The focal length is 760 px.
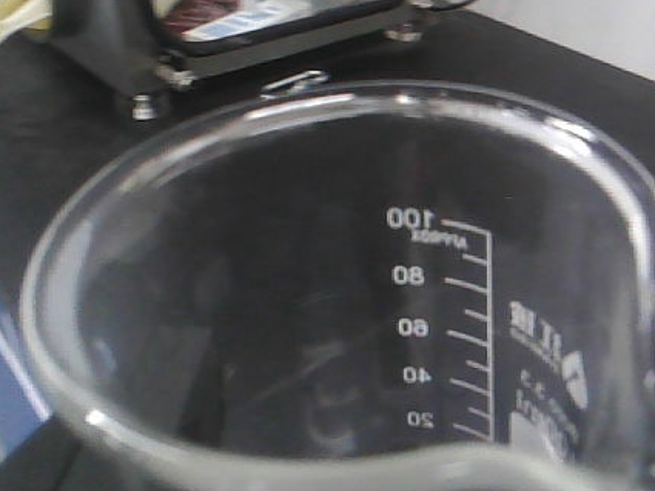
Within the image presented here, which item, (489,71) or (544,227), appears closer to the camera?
(544,227)

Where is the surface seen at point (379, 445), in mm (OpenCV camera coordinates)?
(10, 39, 155)

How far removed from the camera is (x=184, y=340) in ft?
0.32

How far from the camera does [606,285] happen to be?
104mm

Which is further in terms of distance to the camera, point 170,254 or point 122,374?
point 170,254

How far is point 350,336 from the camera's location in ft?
0.48

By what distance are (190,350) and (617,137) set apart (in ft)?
2.51

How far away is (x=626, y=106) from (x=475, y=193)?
2.617 ft

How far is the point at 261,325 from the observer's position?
13.3cm

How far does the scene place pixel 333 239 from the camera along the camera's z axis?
141 millimetres

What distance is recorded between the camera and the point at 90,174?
0.69 metres

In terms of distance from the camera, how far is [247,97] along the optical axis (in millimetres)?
789

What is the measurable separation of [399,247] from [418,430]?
0.130 ft

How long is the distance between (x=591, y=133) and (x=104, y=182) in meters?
0.07

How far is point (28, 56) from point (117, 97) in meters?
0.18

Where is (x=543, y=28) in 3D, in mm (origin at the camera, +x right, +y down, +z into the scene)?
(300, -303, 1024)

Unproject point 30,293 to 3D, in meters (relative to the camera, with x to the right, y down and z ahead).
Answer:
(-0.036, 0.006, 0.096)

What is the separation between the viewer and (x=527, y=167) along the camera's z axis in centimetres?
11.7

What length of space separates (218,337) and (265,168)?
0.093 feet

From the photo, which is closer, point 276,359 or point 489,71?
point 276,359

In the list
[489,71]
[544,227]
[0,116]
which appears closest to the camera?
[544,227]

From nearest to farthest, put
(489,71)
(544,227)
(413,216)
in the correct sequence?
(544,227) < (413,216) < (489,71)

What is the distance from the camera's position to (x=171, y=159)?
0.12 metres
